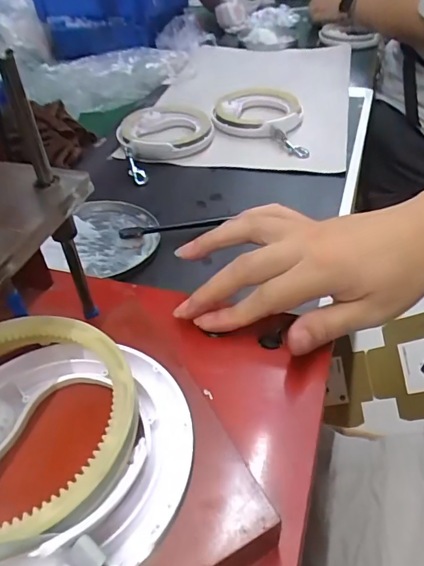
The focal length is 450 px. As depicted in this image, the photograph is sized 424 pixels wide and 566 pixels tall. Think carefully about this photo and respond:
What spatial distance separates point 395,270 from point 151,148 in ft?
1.29

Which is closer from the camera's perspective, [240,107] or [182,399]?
[182,399]

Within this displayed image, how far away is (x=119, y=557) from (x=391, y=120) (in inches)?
41.74

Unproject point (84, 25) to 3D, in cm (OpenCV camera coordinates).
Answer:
(-26.6, -53.9, 94.7)

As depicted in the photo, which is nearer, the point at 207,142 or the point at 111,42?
the point at 207,142

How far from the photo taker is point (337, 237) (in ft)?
0.99

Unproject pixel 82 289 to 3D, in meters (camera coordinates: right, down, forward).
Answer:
(-0.083, 0.004, 0.289)

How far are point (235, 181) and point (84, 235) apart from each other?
0.22 metres

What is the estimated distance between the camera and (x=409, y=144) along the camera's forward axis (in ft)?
3.50

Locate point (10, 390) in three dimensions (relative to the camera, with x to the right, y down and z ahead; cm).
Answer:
(-11.2, 6.0, 25.1)

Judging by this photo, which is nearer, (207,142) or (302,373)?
(302,373)

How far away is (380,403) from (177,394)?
0.78 metres

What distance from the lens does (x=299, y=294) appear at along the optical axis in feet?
0.95

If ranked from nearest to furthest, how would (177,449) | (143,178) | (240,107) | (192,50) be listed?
1. (177,449)
2. (143,178)
3. (240,107)
4. (192,50)

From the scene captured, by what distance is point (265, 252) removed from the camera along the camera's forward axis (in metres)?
0.30

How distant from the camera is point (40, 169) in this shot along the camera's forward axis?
23.2 centimetres

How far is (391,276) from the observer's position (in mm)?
284

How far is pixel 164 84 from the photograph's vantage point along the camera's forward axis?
0.80 meters

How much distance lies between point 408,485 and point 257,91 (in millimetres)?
566

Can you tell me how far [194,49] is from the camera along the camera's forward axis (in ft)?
2.90

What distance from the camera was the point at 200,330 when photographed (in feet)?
1.03

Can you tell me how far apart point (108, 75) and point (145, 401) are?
0.68 meters

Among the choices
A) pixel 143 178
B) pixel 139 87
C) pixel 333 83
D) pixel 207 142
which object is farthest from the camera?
pixel 333 83
